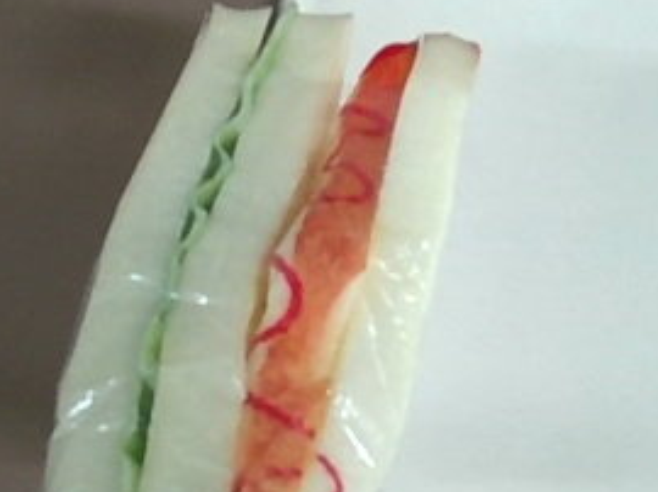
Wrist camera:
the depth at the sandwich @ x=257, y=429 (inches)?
4.7 in

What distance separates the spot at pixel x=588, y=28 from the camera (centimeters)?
29.2 cm

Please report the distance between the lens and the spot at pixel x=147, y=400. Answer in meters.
0.124 m

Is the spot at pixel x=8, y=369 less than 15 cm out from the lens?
No

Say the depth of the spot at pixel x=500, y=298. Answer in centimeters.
32.0 cm

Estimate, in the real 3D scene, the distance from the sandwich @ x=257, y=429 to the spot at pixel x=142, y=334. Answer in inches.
0.9 in

